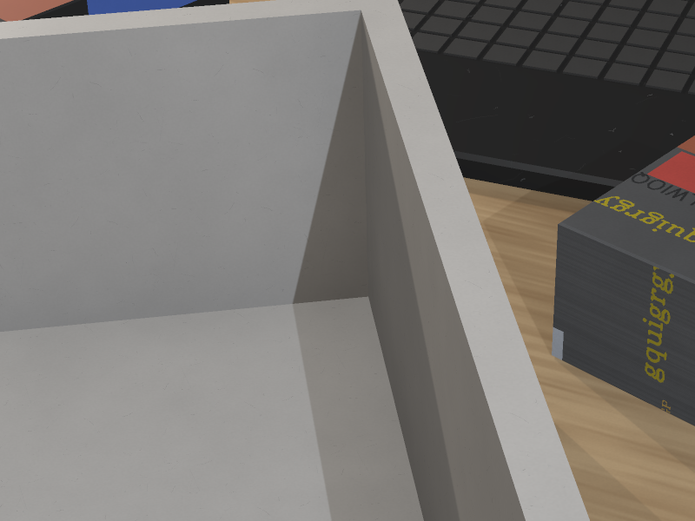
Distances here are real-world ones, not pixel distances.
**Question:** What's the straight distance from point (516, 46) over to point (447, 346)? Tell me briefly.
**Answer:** Best guess: 36.8cm.

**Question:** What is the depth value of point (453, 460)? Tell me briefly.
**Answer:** Roughly 45.7cm from the viewpoint.

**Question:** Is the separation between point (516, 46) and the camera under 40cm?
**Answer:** No

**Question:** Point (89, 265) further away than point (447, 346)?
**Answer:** Yes

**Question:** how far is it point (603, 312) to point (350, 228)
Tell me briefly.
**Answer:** Straight line: 9.9cm.

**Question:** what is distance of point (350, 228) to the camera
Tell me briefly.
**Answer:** Around 62.1cm.

